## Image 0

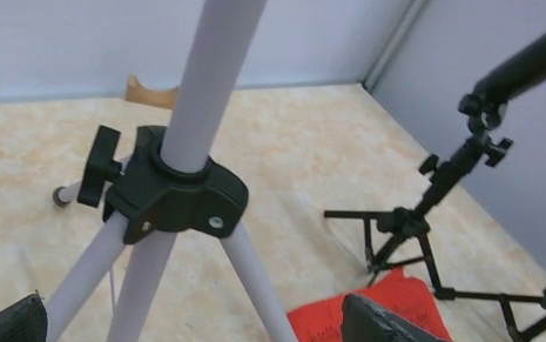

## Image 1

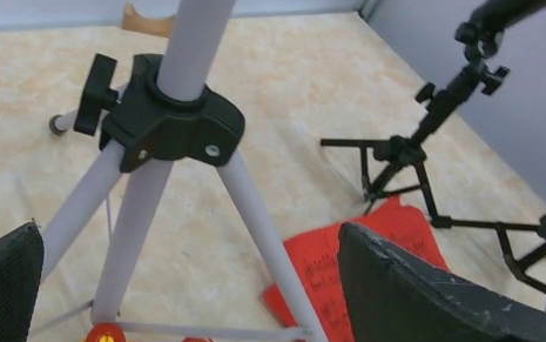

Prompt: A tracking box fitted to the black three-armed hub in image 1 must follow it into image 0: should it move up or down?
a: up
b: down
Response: b

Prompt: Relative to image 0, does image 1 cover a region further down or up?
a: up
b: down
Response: b

